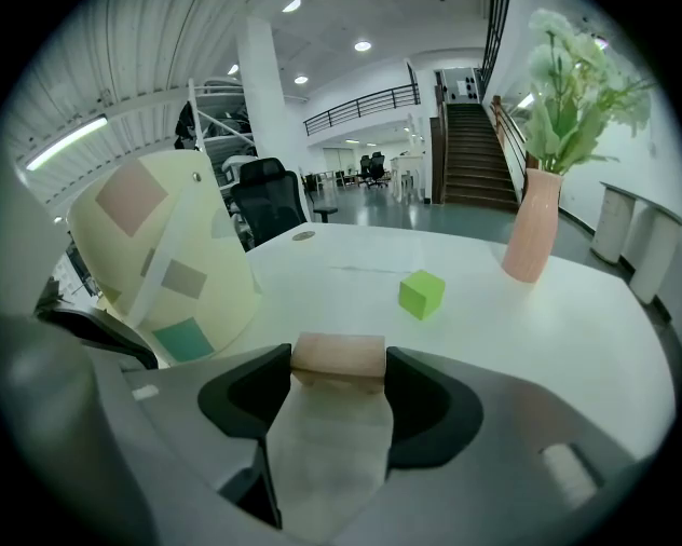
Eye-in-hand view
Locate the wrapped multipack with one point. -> I'd need a view that shows the wrapped multipack, and this one doesn't.
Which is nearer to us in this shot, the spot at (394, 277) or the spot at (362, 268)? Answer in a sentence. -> The spot at (394, 277) is nearer the lens.
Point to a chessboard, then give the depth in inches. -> There isn't a chessboard in this view.
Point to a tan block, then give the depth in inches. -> (340, 354), 4 inches
